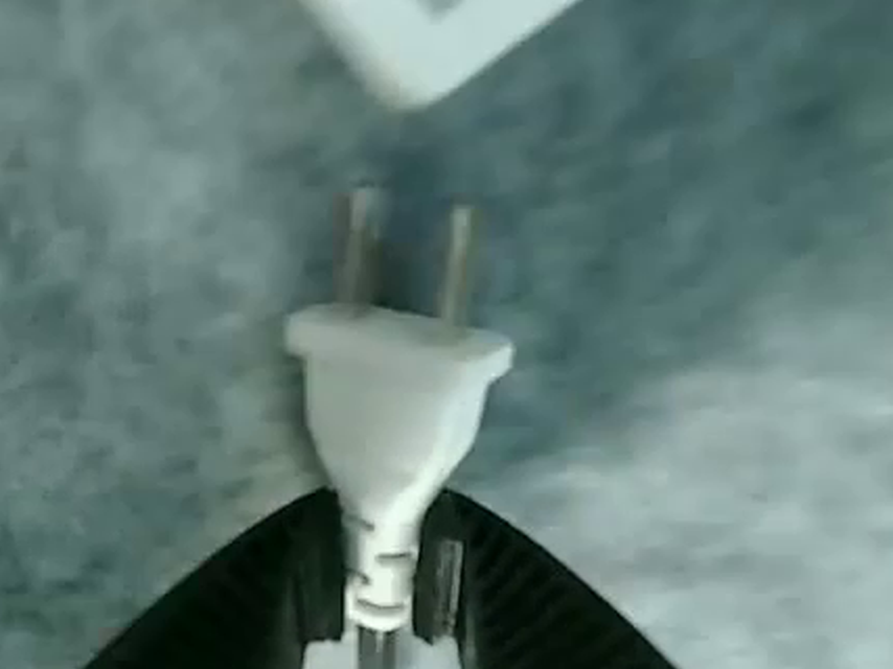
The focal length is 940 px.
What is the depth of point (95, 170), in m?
0.11
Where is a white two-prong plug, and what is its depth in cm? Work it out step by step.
Location: (398, 383)
Edges: (307, 375), (474, 441)
Apparent size = √((474 − 307)² + (441 − 375)²) = 180 px
Actual size ≈ 2.1 cm
Distance from the camera = focal length × actual size ÷ apparent size = 940 × 2.1 ÷ 180 = 11.0 cm
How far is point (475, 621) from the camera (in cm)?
10.1
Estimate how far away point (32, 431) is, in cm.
12.5
